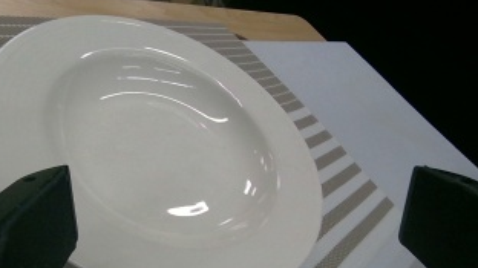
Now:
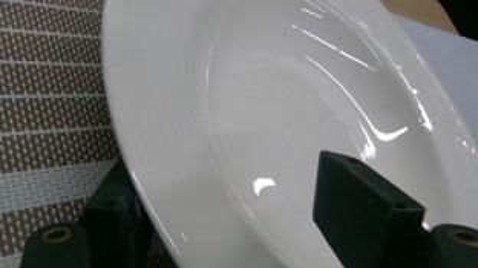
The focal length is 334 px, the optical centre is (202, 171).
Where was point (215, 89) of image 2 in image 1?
[67, 136]
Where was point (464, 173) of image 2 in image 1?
[286, 147]
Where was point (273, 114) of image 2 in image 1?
[123, 142]
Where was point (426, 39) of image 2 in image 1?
[281, 51]
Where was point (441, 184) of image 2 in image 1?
[269, 159]
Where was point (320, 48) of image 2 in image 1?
[160, 86]
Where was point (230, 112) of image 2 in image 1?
[83, 149]
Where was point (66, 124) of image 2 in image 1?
out of view
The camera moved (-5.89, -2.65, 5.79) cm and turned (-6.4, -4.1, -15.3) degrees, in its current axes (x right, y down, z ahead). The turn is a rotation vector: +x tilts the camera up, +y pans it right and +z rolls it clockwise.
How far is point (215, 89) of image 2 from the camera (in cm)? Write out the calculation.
In image 1: (67, 136)
Lens distortion: small
With the camera's turn undone = (67, 136) rotated by (6.4, 4.1, 15.3) degrees = (110, 68)
Parallax in x = 110 - 215 = -105 px
Pixels from centre = 110 - 202 = -92 px
Depth = (focal length * move right - pixels from centre * move ahead) / parallax = (334 * (-5.89) - (-92) * 5.79) / (-105) = (-1967.26 - (-532.68)) / (-105) = -1434.58 / (-105) = 13.7 cm
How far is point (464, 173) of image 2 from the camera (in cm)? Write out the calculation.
In image 1: (286, 147)
Lens distortion: small
With the camera's turn undone = (286, 147) rotated by (6.4, 4.1, 15.3) degrees = (321, 136)
Parallax in x = 321 - 464 = -143 px
Pixels from centre = 321 - 202 = 119 px
Depth = (focal length * move right - pixels from centre * move ahead) / parallax = (334 * (-5.89) - 119 * 5.79) / (-143) = (-1967.26 - 689.01) / (-143) = -2656.27 / (-143) = 18.6 cm
